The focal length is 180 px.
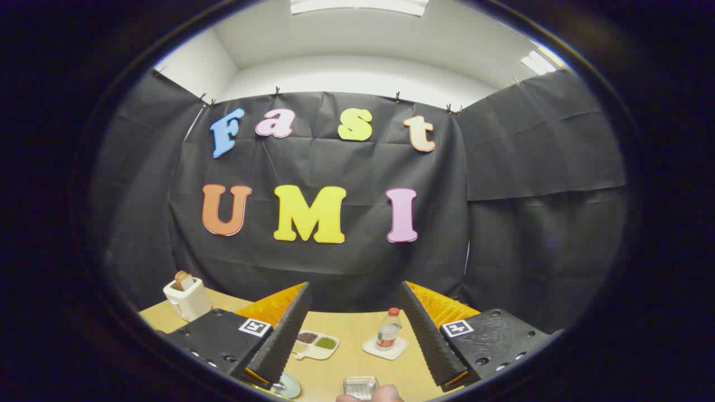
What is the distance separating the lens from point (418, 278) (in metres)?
0.876

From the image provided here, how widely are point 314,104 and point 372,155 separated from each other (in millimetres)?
537

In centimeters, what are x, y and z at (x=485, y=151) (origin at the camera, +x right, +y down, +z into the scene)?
(75.6, -37.3, 87.3)

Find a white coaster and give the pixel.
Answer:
(391,353)

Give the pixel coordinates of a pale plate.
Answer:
(290, 384)

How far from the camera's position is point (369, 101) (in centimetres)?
102.0

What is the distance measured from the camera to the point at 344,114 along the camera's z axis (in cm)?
95.5

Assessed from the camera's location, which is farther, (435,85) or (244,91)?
(435,85)

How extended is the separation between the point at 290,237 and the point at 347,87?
1.184 metres

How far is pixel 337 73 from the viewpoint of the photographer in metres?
1.043

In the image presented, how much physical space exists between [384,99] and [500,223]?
117.2 centimetres

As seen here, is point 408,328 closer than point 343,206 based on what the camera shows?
Yes

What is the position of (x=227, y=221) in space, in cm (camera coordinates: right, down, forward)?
(-66.8, 9.7, 69.5)

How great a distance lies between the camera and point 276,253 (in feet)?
2.419

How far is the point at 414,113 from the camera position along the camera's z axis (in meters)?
1.071

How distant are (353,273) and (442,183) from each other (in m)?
0.747

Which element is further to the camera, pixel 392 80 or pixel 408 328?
pixel 392 80

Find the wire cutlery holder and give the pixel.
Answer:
(360,386)

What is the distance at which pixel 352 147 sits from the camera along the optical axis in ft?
3.003

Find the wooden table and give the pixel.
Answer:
[347,357]

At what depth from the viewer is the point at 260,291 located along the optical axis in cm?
68.0
